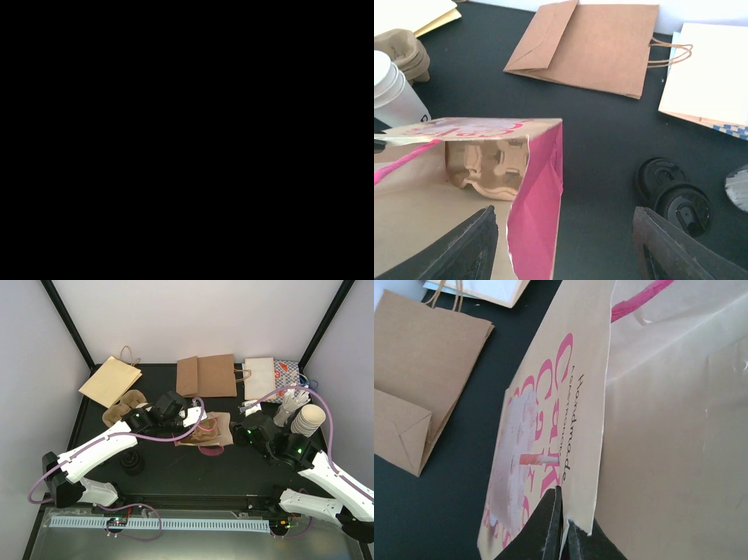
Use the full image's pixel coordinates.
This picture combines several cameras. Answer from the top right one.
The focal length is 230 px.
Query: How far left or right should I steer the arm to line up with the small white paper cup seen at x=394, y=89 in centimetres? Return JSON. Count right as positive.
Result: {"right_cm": -26.2}
